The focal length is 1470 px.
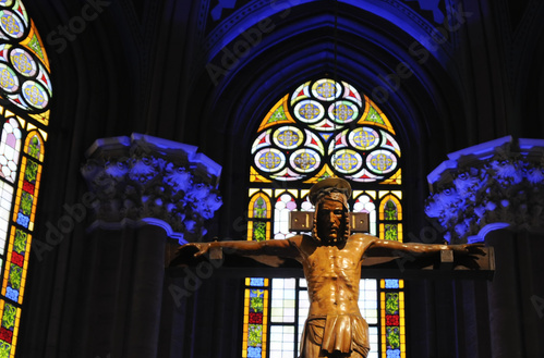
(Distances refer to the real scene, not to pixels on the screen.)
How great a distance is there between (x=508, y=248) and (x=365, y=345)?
8.58 metres

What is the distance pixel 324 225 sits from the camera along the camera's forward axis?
1087 centimetres

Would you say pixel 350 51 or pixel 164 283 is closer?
pixel 164 283

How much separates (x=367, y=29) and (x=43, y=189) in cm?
546

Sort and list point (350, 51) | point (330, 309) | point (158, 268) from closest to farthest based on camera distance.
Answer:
point (330, 309)
point (158, 268)
point (350, 51)

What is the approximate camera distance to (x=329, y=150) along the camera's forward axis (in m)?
21.6

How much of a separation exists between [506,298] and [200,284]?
4108mm

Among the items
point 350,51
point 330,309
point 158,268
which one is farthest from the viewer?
point 350,51

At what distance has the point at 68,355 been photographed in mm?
18251

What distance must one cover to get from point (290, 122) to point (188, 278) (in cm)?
381

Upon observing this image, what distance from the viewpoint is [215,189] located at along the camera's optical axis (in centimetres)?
1962

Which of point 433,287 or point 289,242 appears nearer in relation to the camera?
point 289,242

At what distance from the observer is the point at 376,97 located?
861 inches

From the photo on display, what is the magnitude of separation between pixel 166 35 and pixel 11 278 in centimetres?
421

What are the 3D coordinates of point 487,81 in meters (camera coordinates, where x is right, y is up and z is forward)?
(2.97, 1.35, 20.23)

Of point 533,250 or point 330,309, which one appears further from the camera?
point 533,250

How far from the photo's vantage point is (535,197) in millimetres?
19021

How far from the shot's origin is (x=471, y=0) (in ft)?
68.3

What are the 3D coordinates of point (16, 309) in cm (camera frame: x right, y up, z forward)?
(-319, -164, 1850)

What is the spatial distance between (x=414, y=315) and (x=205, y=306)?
281 cm

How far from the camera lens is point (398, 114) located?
2170cm

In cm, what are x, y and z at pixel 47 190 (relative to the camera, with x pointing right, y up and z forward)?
(-298, -16, 1968)

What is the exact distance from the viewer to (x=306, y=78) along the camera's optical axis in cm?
2212
